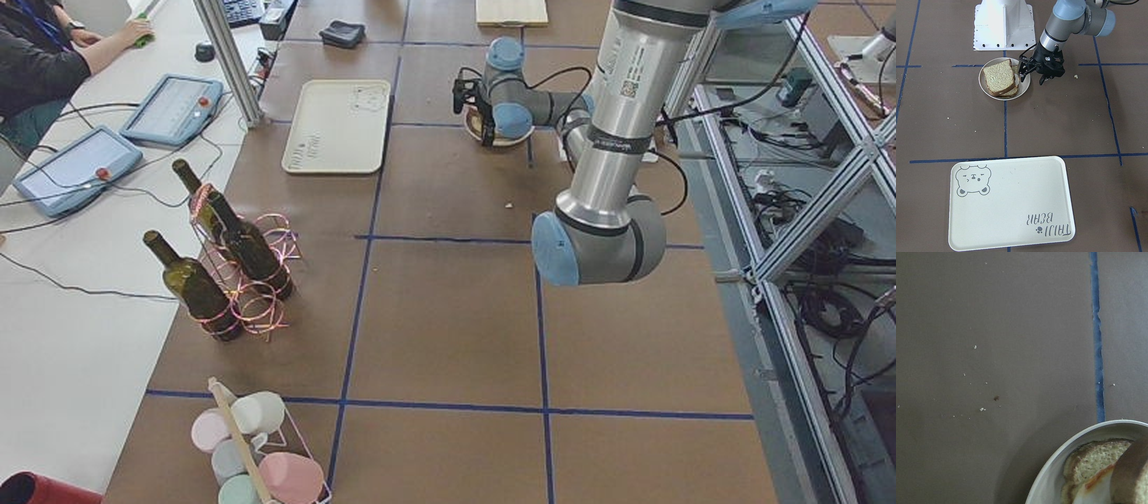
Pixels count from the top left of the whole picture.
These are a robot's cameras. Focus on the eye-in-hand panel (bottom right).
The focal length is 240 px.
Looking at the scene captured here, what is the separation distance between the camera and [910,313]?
21.6 cm

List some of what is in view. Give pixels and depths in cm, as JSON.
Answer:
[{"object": "dish", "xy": [1052, 478], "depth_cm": 22.4}]

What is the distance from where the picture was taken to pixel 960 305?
0.749 feet

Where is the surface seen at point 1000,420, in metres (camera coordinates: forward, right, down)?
(0.228, -0.020, 0.040)

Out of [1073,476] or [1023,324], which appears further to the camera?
[1023,324]

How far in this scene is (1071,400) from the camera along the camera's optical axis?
0.817 ft

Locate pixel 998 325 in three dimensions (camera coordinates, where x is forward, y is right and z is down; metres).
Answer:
(0.236, -0.022, -0.050)

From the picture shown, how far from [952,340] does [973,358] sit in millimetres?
24

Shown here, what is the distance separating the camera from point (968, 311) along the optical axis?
230 mm

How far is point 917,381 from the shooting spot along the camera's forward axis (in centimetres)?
21.1

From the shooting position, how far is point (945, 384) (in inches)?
8.56

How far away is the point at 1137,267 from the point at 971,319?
210mm

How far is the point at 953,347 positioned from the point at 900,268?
0.082 m

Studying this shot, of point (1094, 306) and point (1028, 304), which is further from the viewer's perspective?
point (1094, 306)

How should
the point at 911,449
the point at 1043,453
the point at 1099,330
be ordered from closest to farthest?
the point at 911,449
the point at 1043,453
the point at 1099,330

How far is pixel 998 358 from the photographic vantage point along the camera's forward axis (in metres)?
0.233

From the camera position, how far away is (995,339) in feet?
0.767

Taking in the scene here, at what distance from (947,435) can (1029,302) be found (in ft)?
0.490
